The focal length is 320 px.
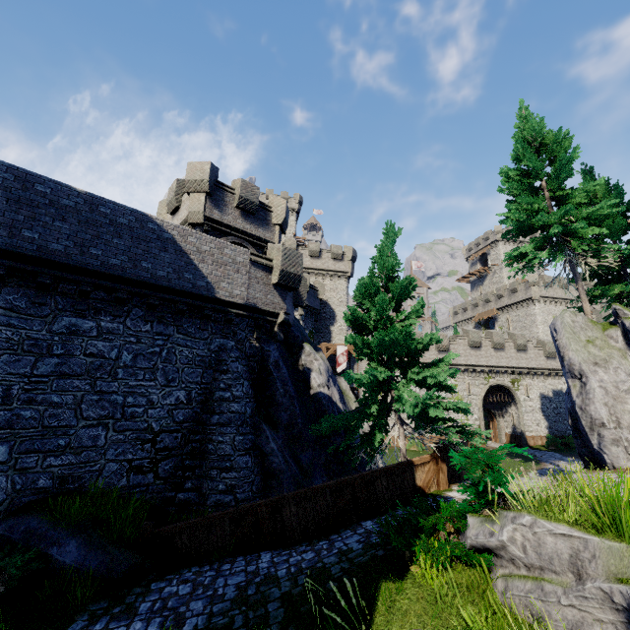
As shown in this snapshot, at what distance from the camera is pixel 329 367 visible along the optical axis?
16.9 meters

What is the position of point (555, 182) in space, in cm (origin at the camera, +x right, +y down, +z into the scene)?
(1220, -671, 1597)

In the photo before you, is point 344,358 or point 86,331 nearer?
point 86,331

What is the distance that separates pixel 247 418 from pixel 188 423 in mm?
2126

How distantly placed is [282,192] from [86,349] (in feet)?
164

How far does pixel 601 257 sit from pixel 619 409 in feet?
36.0

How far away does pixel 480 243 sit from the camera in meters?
67.9

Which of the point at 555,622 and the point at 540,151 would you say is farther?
the point at 540,151

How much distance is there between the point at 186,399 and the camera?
38.4 ft

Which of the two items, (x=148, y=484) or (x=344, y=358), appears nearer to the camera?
(x=148, y=484)

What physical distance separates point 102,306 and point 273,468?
26.9 ft

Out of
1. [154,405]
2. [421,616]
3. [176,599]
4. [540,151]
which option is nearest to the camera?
[421,616]

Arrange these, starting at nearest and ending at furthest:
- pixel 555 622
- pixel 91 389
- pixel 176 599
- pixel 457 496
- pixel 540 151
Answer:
1. pixel 555 622
2. pixel 176 599
3. pixel 457 496
4. pixel 91 389
5. pixel 540 151

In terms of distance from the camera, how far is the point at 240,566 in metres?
7.76

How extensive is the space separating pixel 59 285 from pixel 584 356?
18.7 m

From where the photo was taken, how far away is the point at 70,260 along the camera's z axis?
9617mm

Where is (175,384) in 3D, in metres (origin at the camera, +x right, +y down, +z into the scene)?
(-5.10, 2.54, 11.52)

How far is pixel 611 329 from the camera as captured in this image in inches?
513

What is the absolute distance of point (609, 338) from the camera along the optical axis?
12945 mm

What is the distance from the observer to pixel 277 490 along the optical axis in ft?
37.1

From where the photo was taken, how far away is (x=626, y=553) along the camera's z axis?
12.4 feet

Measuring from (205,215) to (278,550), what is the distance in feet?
51.9

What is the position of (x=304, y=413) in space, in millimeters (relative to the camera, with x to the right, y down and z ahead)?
(-458, 4385, 13961)
